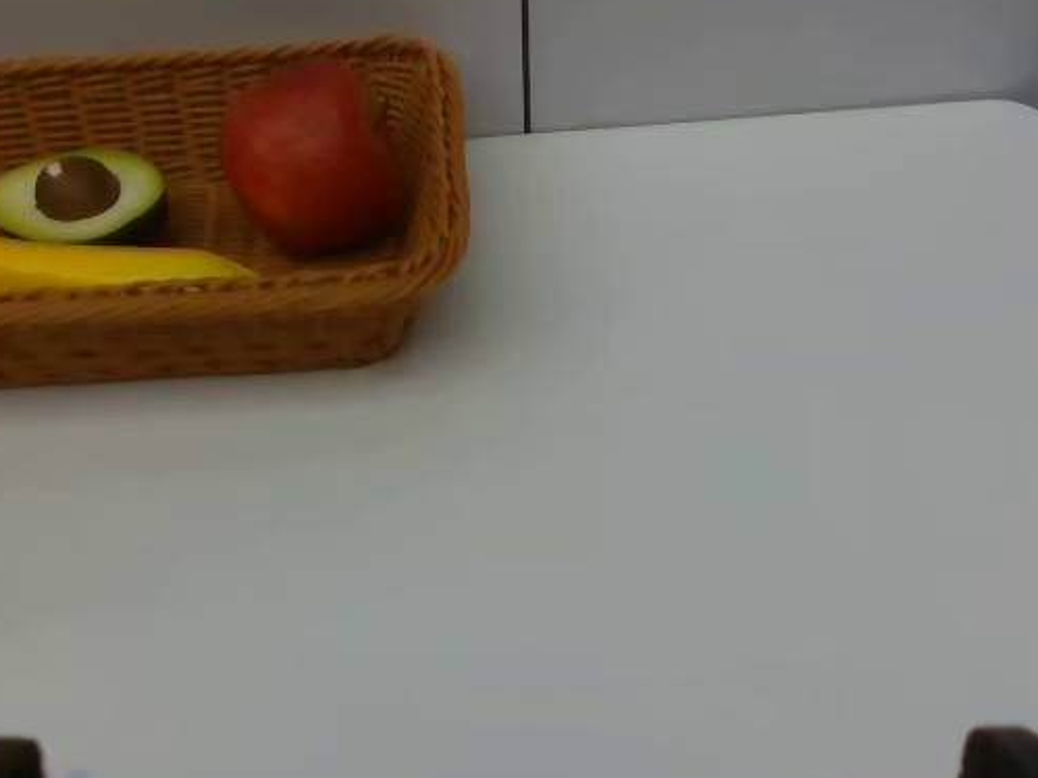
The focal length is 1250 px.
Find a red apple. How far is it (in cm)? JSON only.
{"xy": [310, 167], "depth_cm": 53.1}
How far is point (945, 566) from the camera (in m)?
0.464
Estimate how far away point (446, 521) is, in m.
0.495
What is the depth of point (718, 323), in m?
0.564
